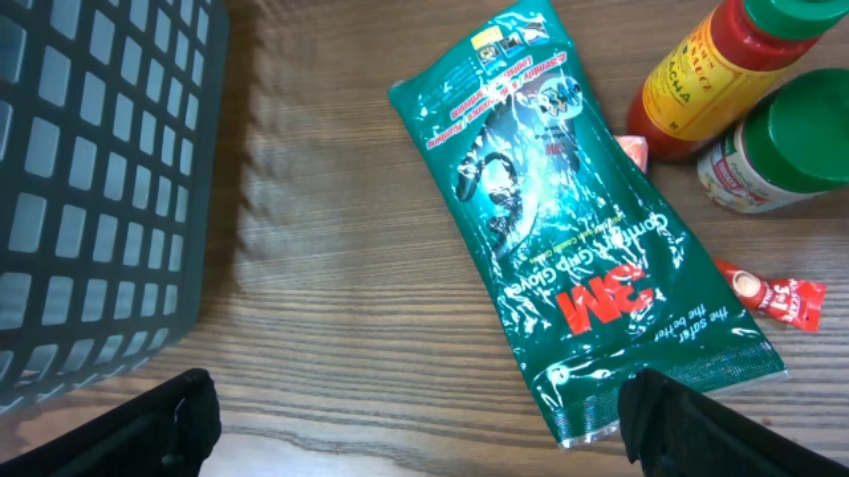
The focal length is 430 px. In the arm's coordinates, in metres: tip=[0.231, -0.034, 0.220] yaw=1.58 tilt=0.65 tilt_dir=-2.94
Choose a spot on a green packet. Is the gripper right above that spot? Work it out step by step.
Green packet: at (617, 305)
Spot straight below the gripper: (467, 339)
Offset right in the picture ≈ 0.097 m
Offset up in the picture ≈ 0.025 m
Picture right, in the arm's axes = (cos(yaw), sin(yaw)) = (cos(1.58), sin(1.58)) = (-0.009, 1.000)
Picture up, in the arm's axes = (-sin(yaw), cos(yaw)) = (-1.000, -0.009)
Move = offset right · picture right + offset up · picture up = 0.097 · (-0.009, 1.000) + 0.025 · (-1.000, -0.009) = (-0.026, 0.097) m
Target = tip + move = (0.231, -0.034) + (-0.026, 0.097) = (0.205, 0.063) m
Length of the move = √((-0.026)² + 0.097²) = 0.100 m
Lined up (within 0.02 m)? 0.100 ≥ 0.02, so no
